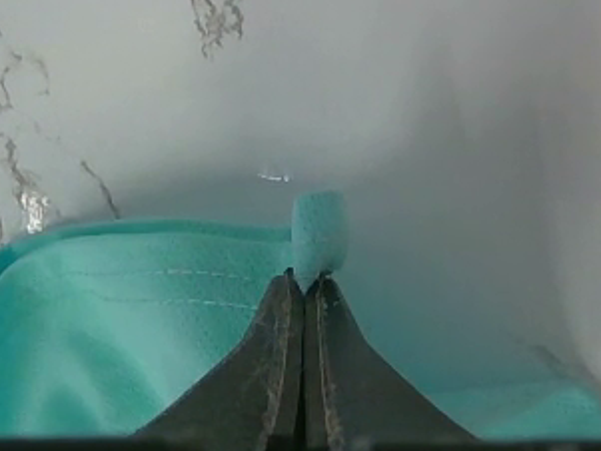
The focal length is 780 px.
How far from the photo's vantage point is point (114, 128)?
19.7 centimetres

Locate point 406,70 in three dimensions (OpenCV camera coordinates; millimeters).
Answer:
(24, -34, 171)

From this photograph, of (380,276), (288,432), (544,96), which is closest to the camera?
(288,432)

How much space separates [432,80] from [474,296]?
0.050 metres

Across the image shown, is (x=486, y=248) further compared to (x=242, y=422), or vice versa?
(x=486, y=248)

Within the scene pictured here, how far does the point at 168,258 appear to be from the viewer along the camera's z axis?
19.2 cm

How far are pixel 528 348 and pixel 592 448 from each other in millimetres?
151

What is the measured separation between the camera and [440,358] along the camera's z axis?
185 mm

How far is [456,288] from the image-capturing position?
18.0cm

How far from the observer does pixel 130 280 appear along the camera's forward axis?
19.6 cm

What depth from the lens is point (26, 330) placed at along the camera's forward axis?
211 mm

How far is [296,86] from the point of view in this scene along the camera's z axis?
0.180 meters

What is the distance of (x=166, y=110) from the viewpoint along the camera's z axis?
192 mm

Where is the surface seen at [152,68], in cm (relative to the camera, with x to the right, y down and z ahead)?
(-3.6, -3.8, 19.0)

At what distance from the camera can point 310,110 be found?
0.592ft

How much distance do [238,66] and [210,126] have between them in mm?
16

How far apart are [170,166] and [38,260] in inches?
1.77

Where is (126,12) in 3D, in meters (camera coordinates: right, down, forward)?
(-0.042, -0.052, 0.189)

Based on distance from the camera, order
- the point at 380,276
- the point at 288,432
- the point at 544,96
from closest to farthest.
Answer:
the point at 288,432 < the point at 544,96 < the point at 380,276

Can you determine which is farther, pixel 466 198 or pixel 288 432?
pixel 466 198

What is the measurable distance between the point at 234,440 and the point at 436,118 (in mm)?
111

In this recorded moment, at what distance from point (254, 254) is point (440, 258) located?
0.043m

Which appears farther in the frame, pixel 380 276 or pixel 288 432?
pixel 380 276
